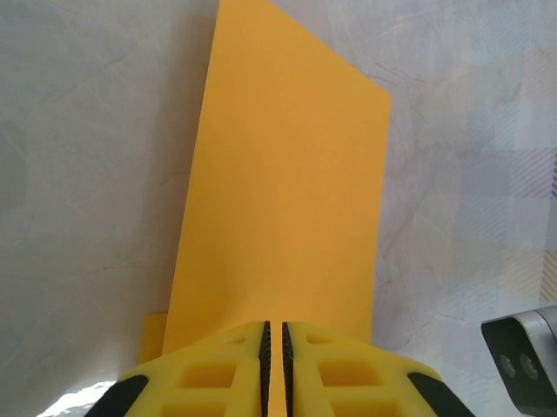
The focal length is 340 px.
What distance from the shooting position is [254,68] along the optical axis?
0.12 meters

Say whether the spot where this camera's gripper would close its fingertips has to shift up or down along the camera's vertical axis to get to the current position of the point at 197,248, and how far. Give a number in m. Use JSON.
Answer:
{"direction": "up", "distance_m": 0.023}

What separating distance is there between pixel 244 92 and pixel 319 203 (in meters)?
0.06

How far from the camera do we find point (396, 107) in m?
0.19

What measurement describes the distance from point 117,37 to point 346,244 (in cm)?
12.1

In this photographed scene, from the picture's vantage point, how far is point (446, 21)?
0.22 m

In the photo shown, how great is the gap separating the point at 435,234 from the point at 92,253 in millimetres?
218

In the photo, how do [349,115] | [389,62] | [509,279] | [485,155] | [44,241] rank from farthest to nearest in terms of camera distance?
[509,279], [485,155], [389,62], [349,115], [44,241]

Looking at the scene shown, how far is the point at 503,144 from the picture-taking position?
0.33 meters

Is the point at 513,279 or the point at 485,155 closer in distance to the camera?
the point at 485,155

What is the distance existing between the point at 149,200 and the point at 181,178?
0.01 m

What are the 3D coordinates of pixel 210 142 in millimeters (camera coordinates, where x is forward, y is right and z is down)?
(106, -20, -21)

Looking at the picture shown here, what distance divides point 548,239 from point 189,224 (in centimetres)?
64.0

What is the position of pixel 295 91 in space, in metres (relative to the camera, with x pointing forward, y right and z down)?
(0.129, 0.008, -0.045)

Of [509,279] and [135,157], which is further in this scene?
[509,279]

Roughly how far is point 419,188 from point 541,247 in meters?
0.44

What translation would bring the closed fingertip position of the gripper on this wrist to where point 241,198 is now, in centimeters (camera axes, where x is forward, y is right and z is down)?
(2.3, -1.2, -3.9)

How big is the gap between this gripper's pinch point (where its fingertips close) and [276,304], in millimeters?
37

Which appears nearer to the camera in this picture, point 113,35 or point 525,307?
point 113,35

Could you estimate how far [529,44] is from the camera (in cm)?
36.0

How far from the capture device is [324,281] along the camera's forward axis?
151 millimetres

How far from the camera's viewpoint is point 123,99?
0.297 ft

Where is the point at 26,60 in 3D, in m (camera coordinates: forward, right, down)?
(0.076, -0.056, -0.034)

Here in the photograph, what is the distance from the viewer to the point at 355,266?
0.552 feet

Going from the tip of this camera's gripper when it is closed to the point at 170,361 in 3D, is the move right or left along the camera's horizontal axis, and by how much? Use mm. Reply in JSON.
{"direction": "left", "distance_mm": 21}

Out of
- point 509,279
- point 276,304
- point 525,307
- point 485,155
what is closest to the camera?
point 276,304

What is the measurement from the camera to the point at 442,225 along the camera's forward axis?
0.801 ft
